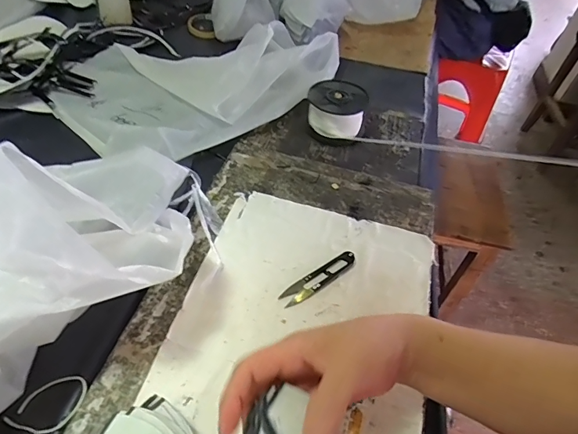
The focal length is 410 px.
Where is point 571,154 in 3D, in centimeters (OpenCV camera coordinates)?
(119.6, -26.7, 172.4)

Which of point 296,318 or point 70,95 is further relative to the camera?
point 70,95

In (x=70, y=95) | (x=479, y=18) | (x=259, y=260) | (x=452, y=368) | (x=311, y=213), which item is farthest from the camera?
(x=479, y=18)

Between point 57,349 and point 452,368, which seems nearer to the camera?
point 452,368

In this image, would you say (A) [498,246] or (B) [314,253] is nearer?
(B) [314,253]

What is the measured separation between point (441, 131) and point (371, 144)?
1551mm

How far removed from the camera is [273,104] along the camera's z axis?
2.211ft

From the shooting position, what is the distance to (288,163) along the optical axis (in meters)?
0.594

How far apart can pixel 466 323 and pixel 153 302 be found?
1.164 metres

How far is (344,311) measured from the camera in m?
0.441

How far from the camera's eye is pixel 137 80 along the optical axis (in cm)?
69.1

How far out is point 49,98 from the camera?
0.637 metres

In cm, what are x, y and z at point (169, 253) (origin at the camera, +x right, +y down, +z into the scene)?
(-10.4, 3.1, 35.2)

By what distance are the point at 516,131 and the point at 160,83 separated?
2.026 metres

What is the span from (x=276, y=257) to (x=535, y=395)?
0.278 m

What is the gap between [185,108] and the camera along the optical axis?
0.636m

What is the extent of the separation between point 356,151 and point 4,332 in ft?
1.610

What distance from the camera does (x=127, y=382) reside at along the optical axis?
14.67 inches

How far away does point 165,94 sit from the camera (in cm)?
65.9

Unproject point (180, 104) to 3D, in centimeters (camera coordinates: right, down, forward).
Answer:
(-17.1, -17.8, 64.2)

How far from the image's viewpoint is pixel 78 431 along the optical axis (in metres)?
0.343

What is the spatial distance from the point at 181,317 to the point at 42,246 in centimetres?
17.9

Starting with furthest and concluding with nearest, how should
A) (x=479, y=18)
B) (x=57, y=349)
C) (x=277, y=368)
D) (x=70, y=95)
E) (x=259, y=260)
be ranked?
(x=479, y=18)
(x=70, y=95)
(x=259, y=260)
(x=57, y=349)
(x=277, y=368)
